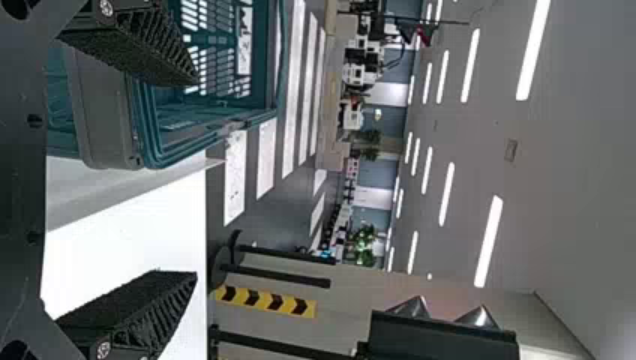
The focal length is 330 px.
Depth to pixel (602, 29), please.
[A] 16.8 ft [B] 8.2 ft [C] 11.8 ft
[B]
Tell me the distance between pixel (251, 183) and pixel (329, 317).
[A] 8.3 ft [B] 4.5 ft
[B]
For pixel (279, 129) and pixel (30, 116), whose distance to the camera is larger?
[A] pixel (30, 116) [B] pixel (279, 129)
[B]
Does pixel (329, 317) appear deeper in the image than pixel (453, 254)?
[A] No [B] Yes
[A]
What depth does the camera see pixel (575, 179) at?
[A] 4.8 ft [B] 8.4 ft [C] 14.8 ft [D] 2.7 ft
[B]
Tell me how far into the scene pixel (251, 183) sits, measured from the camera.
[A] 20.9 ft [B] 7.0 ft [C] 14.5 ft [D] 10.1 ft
[D]
